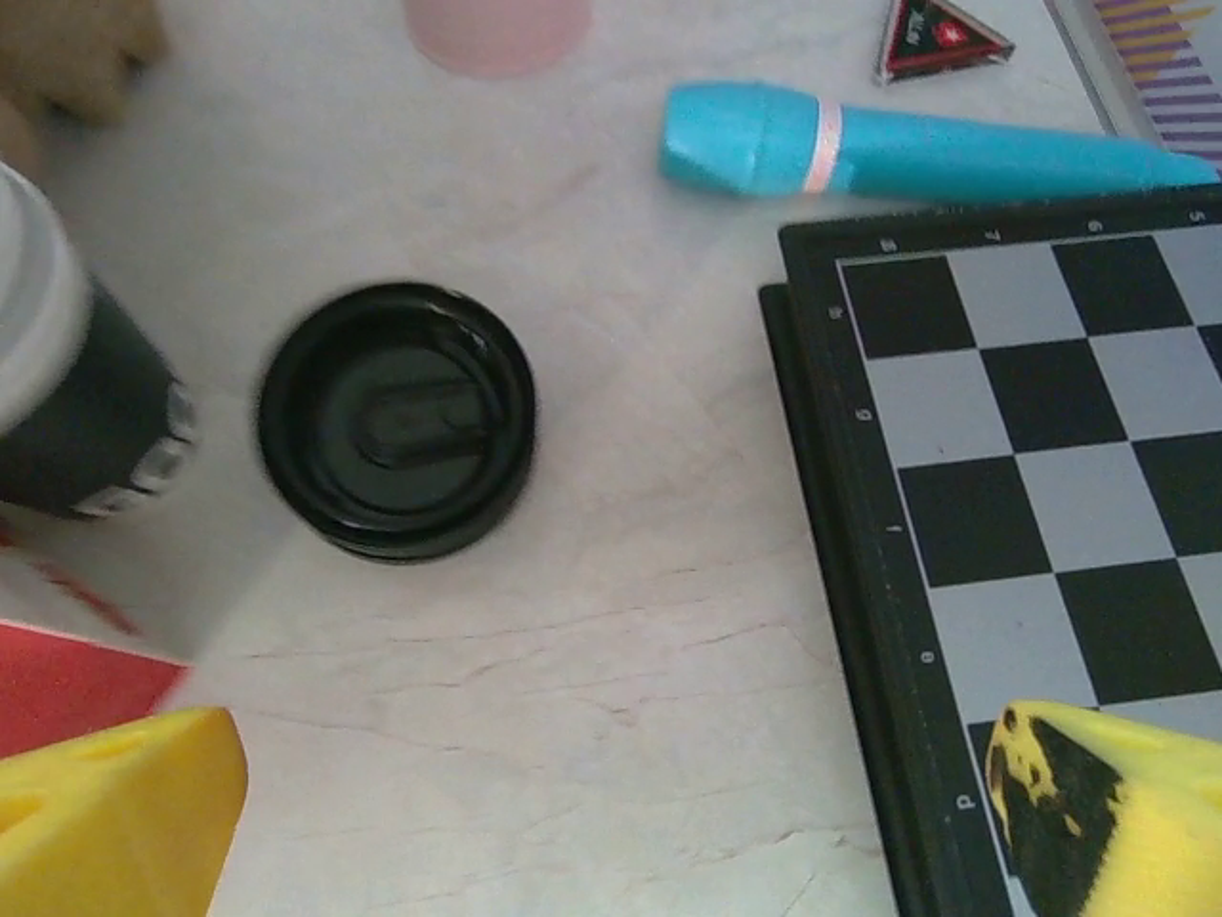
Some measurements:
Query: Would pushing the loose black lid away from the paper cup send it rightward in this image?
Result: yes
Query: If something were placed exactly halfway between the paper cup and the loose black lid, would it appear to the left of the paper cup?
Result: no
